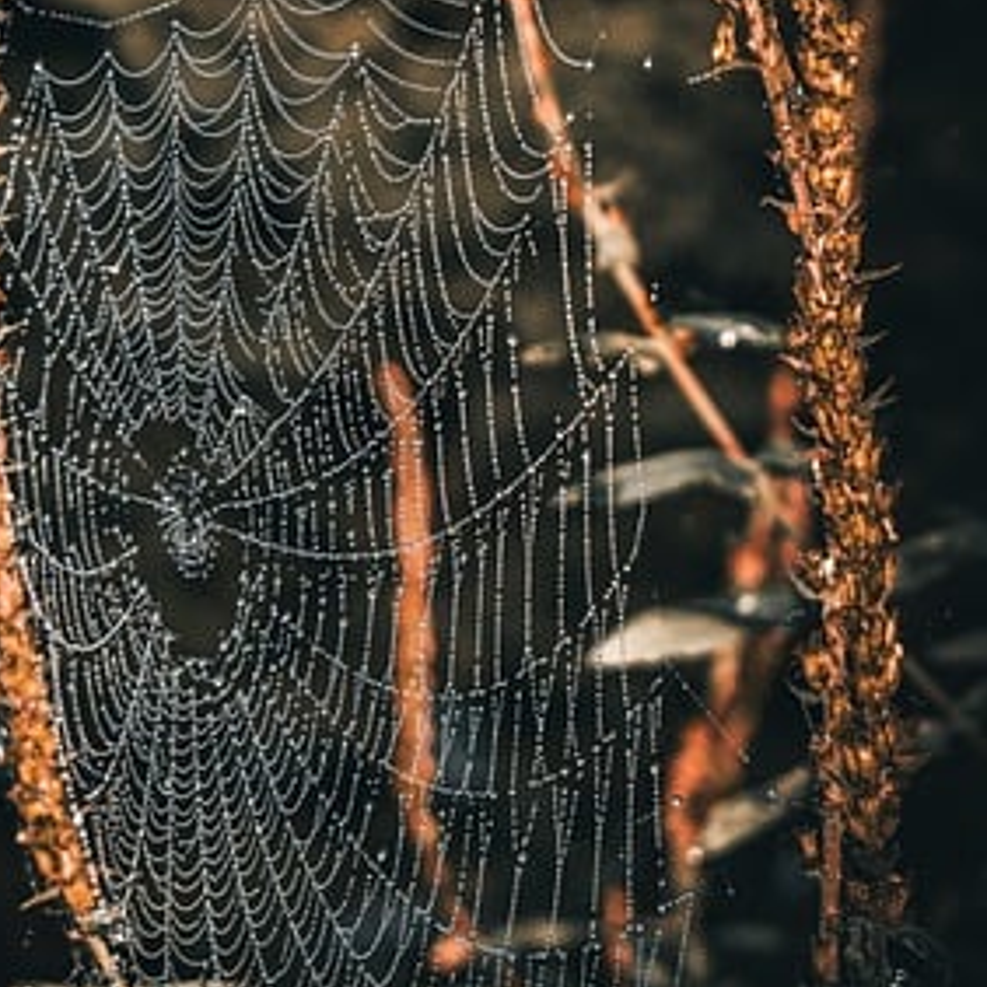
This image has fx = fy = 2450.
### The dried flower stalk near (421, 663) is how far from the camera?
The depth is 606 mm.

